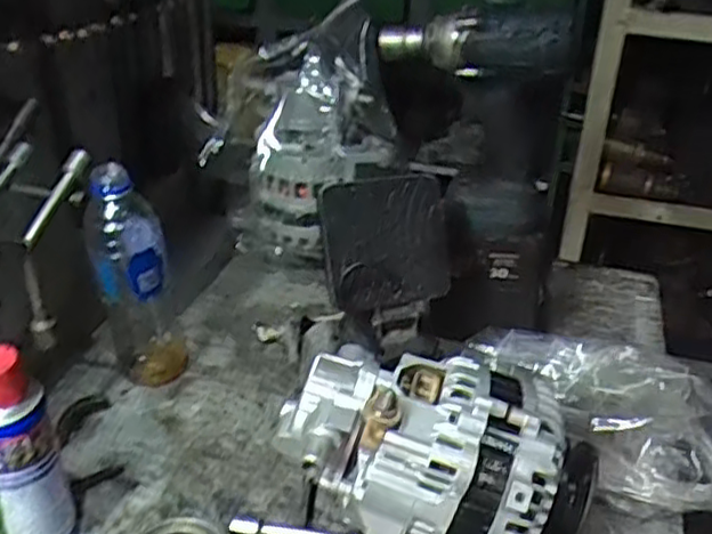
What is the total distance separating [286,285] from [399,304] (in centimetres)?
29.4

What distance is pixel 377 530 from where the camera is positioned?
50.2 centimetres

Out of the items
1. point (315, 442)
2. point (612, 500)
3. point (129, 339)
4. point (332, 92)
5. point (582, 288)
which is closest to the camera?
point (315, 442)

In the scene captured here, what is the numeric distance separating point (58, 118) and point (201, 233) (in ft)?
0.876

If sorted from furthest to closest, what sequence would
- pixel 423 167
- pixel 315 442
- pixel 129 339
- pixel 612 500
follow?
pixel 423 167 > pixel 129 339 > pixel 612 500 > pixel 315 442

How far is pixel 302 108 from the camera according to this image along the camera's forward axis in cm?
79.9

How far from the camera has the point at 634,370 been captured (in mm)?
659

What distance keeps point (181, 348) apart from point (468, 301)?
29.4 cm

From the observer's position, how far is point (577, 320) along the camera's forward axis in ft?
2.716

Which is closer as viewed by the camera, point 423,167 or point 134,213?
point 134,213

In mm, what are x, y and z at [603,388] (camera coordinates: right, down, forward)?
(228, 112, 683)

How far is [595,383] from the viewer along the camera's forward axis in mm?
681

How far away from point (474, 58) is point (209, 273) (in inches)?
15.55

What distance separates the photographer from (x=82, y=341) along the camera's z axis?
0.754 m

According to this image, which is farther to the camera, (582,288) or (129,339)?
(582,288)

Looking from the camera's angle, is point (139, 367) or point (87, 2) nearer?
point (87, 2)

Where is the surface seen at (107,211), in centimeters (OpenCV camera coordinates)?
(-20.2, -4.5, 62.6)

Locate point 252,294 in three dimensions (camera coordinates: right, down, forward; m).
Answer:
(-0.115, 0.031, 0.852)

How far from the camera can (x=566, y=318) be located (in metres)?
0.815

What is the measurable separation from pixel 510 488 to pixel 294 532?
18.2 cm

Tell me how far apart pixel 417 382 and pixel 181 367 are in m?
0.314

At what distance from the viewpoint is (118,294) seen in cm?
66.8

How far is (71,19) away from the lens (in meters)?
0.607
